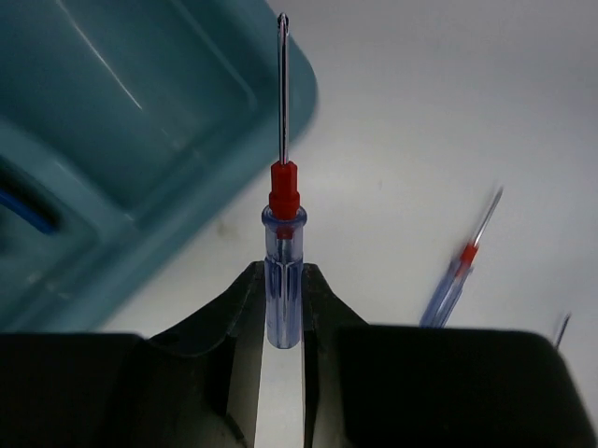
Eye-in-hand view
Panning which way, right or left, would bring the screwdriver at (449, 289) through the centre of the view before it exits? right
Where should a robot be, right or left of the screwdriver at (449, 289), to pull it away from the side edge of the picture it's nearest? left
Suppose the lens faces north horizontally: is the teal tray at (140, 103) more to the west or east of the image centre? west
